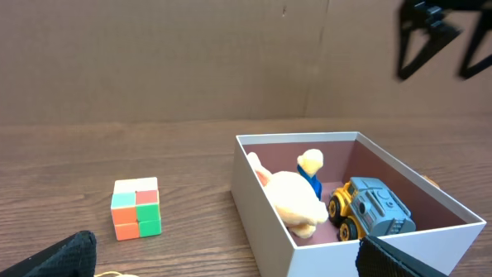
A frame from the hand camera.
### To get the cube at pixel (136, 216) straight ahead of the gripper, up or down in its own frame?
down

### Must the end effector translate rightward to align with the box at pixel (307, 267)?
yep

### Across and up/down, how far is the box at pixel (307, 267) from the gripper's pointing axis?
right: 2.5 inches and down: 4.3 inches

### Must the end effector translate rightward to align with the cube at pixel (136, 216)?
nope

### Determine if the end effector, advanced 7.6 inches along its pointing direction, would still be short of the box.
nope

